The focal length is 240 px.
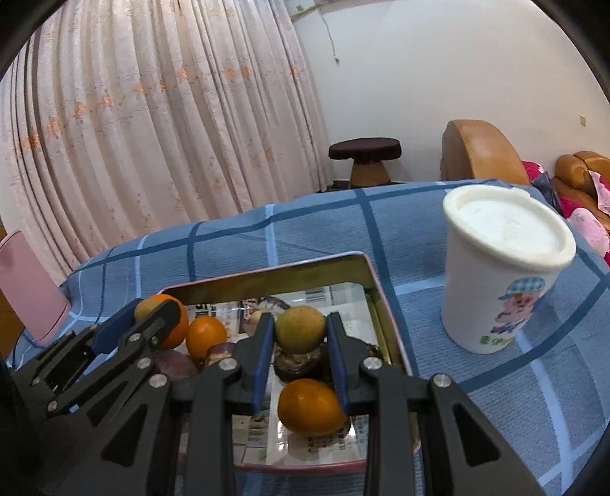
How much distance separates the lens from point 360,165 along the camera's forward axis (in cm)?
176.1

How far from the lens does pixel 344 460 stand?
0.10 meters

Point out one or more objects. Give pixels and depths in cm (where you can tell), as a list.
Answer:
- tall white lidded cup (503, 275)
- yellow-green round fruit (300, 330): 10.6 cm
- metal tin tray (376, 284): 15.0 cm

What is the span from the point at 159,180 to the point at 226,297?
1123mm

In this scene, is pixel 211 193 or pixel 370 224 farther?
pixel 211 193

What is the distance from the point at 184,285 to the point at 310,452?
17.6 cm

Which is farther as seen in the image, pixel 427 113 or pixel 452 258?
pixel 427 113

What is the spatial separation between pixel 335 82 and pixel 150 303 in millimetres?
2483

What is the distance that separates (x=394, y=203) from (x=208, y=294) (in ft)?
0.67

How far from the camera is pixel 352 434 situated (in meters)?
0.11

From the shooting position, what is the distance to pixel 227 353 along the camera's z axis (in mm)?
142

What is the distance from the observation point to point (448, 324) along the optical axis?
145mm

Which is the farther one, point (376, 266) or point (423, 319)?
point (376, 266)

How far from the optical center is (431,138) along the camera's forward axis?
1.70 m

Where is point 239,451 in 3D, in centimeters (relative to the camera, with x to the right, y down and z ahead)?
(-3.7, 12.2, 11.0)

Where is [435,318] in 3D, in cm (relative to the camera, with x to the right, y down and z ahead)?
(11.2, 4.7, 16.4)

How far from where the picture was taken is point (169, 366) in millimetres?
133

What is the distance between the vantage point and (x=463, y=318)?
0.405ft
